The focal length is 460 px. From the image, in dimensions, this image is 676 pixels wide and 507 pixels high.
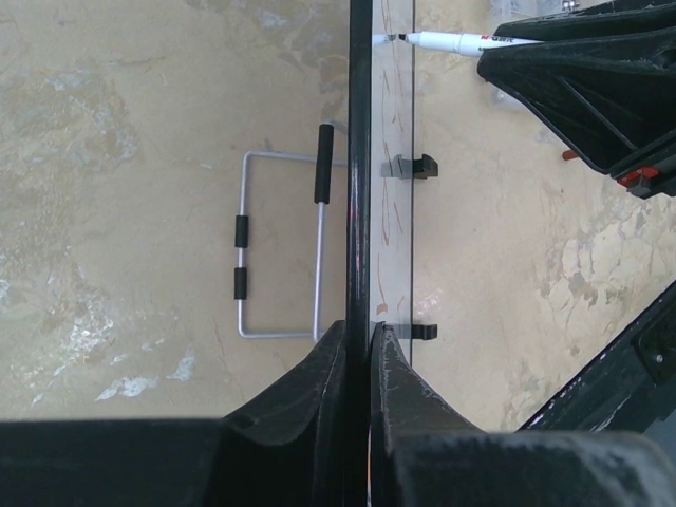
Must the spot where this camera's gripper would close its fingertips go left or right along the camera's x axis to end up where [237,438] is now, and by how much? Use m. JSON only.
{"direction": "left", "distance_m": 0.017}

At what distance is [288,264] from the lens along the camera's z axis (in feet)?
1.296

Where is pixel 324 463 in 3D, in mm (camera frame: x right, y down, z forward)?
(-2, 33, 70)

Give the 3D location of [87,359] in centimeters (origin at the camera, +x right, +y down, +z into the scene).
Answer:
(-18.3, 7.8, 35.2)

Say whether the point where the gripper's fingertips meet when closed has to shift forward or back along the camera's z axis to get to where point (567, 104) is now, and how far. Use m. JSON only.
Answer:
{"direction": "forward", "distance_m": 0.047}

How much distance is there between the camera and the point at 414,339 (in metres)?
0.424

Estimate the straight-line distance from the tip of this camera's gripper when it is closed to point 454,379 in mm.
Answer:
327

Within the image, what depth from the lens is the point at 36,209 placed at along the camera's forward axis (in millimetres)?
347

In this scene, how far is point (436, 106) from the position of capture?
0.441 m

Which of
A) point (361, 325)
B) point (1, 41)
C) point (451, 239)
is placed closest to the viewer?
point (361, 325)

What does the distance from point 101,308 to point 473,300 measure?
0.325 meters

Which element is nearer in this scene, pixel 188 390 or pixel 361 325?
pixel 361 325

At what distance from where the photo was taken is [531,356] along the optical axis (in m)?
0.468

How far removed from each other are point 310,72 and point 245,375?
10.48 inches

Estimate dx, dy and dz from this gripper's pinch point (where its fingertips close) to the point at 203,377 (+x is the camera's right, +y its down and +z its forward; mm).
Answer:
(-115, 74, 226)

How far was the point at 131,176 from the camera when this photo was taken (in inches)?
14.33

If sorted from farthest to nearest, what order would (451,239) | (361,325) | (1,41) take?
(451,239), (1,41), (361,325)

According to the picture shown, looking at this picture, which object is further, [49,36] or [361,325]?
[49,36]

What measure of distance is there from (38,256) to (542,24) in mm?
356

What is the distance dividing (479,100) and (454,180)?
0.089 meters

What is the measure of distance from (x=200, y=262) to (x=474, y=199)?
26.7cm

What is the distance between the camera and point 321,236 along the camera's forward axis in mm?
399

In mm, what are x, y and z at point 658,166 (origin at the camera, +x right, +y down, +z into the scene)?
(135, -37, 176)

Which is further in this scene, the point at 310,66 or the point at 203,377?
the point at 310,66

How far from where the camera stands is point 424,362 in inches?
16.97

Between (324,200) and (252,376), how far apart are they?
161 millimetres

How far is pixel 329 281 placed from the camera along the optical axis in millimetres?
404
